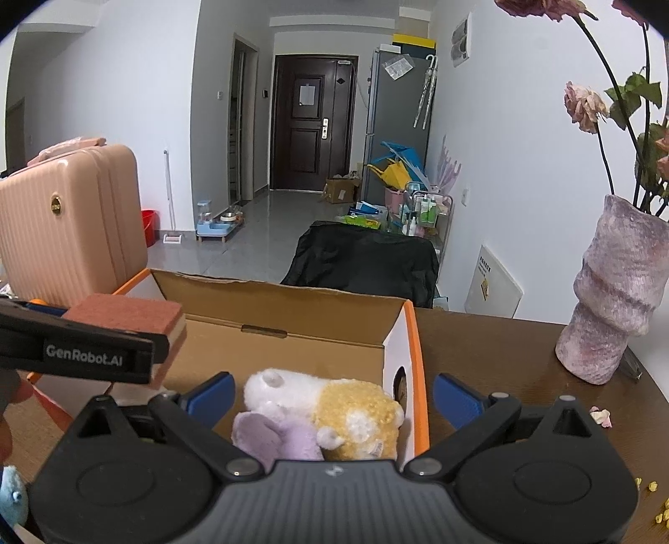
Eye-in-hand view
(1) Length of the straight line joining the surface at 159,80 and the surface at 254,214?
(1) 6.2 ft
(2) 13.4 ft
Solution: (1)
(2) Kindly provide the distance between the surface at 268,86 and the surface at 342,247.
(1) 12.6 ft
(2) 5.7 ft
(3) 1.2 ft
(4) 2.6 ft
Solution: (1)
(3) the depth at the surface at 342,247?
(1) 1.7 ft
(2) 3.6 ft
Solution: (2)
(4) Checking: how far is the surface at 288,150 from my camera right now?
(1) 13.6 ft
(2) 9.0 ft
Solution: (1)
